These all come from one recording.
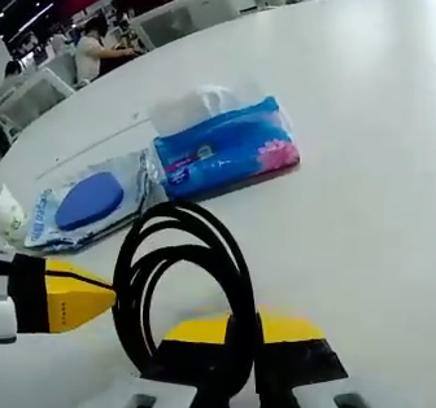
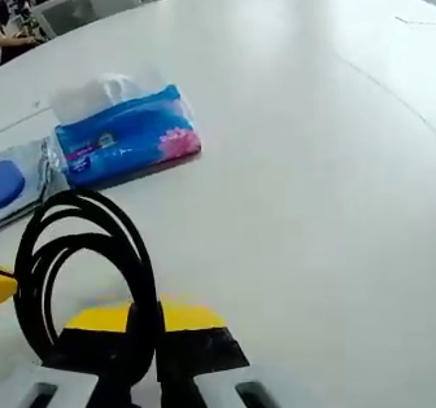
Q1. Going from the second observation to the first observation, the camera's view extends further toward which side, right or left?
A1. left

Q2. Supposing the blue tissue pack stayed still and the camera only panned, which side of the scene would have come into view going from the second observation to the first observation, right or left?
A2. left

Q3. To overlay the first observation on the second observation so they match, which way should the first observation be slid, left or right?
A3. left

